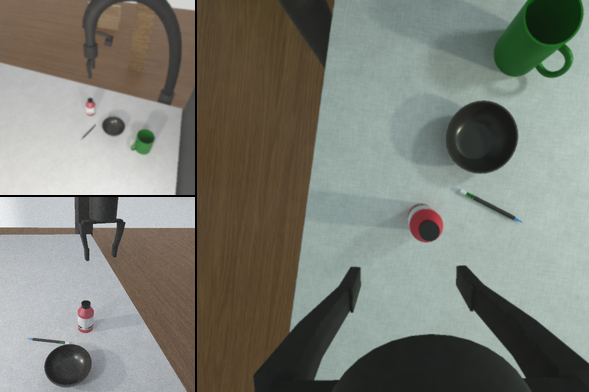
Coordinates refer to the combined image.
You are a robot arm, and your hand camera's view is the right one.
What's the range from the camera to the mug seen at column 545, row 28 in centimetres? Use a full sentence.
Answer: Relative to the camera, the mug seen at column 545, row 28 sits at a depth of 36.6 cm.
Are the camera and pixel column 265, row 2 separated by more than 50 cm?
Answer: yep
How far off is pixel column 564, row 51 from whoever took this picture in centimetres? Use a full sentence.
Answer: The distance from the camera to pixel column 564, row 51 comes out to 32.0 cm.
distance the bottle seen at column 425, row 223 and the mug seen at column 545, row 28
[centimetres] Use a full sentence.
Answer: The distance of the bottle seen at column 425, row 223 from the mug seen at column 545, row 28 is about 38.4 cm.
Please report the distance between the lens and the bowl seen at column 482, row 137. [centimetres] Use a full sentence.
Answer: The bowl seen at column 482, row 137 has a depth from the camera of 40.8 cm.
